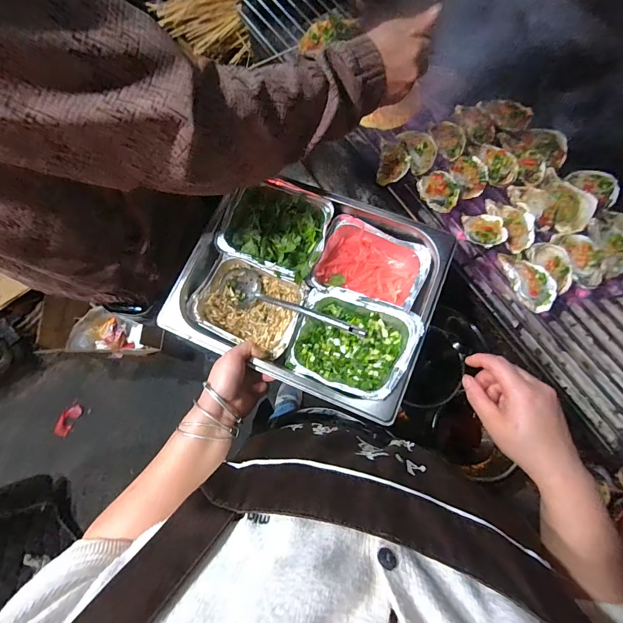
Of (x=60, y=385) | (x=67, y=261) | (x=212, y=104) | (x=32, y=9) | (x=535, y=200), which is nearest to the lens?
(x=32, y=9)

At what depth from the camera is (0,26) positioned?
0.21 meters

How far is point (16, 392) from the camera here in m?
1.46

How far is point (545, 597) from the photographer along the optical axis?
20.6 cm

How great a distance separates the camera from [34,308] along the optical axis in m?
1.21

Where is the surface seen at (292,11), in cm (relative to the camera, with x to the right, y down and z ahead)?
(-4.0, -62.9, 73.5)

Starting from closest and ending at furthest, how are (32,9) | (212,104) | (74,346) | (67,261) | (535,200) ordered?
(32,9) < (212,104) < (67,261) < (535,200) < (74,346)

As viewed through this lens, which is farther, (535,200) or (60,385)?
(60,385)

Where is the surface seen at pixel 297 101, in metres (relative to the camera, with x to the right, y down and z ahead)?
(-0.016, -0.224, 0.375)

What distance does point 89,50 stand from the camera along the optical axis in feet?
0.80

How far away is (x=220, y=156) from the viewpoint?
0.36m

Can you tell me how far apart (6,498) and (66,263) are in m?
1.16

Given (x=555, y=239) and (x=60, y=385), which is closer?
(x=555, y=239)

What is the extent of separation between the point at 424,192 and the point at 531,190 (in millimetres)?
164

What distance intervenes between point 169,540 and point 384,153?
578 mm

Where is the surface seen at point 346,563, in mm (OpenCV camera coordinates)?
(19, 136, 192)

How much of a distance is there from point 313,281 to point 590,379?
0.46 m

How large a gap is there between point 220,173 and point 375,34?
0.27 metres

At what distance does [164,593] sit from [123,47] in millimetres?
352

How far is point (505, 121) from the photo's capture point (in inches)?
23.12

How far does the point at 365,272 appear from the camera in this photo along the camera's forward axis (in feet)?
1.67

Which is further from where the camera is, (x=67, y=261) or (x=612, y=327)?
(x=612, y=327)

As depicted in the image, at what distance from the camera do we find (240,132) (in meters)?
0.35
